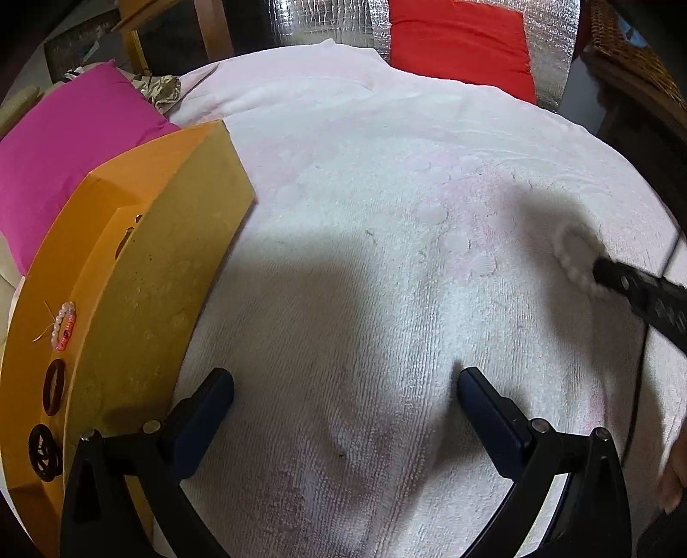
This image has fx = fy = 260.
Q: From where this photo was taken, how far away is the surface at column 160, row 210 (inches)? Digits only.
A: 3.4
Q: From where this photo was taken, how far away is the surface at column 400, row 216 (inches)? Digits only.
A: 6.1
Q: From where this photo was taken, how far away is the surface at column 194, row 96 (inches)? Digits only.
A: 13.4
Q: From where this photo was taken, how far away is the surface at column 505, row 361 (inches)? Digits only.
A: 4.1
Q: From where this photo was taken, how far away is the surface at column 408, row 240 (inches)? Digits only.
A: 5.7
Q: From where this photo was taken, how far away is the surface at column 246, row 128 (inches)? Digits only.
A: 10.4
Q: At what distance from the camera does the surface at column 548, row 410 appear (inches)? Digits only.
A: 3.4
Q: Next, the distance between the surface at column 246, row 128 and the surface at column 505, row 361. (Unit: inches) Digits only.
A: 13.7
